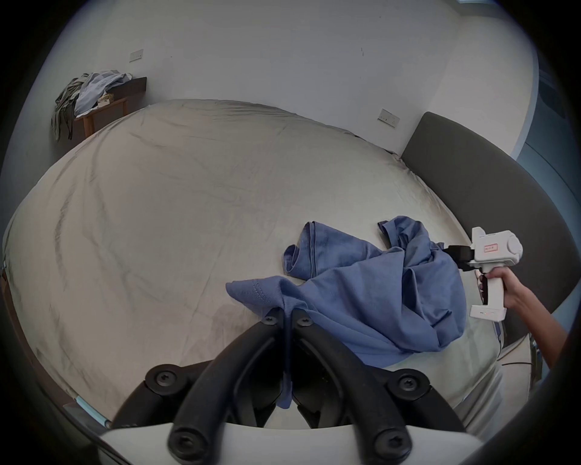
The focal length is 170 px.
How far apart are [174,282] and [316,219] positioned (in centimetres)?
24.5

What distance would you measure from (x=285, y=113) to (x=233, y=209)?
103.5cm

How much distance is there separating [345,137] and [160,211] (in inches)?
41.86

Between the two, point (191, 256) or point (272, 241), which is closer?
point (191, 256)

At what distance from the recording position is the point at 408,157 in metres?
1.079

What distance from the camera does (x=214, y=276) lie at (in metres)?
0.191

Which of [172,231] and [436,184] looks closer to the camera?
[172,231]

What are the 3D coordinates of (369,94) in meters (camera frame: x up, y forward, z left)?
(1.001, 0.888, -0.567)

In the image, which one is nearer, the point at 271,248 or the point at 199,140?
the point at 271,248

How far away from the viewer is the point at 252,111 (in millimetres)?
810

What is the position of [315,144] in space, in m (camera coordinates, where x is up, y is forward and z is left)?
(0.356, 0.628, -0.100)

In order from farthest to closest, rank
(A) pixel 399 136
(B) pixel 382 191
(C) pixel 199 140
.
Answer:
(A) pixel 399 136
(B) pixel 382 191
(C) pixel 199 140

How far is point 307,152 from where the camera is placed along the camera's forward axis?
53.7 cm

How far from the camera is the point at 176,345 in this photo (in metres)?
0.127

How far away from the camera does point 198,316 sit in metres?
0.155

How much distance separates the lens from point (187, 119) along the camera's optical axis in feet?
1.779

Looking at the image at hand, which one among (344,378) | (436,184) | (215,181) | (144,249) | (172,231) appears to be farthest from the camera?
(436,184)

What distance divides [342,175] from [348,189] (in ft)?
0.267

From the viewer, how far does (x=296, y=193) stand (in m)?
0.348

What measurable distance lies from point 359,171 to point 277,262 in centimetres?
50.6

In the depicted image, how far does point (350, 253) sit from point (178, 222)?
263 mm

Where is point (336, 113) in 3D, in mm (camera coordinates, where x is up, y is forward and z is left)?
(879, 1033, -335)

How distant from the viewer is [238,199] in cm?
28.9
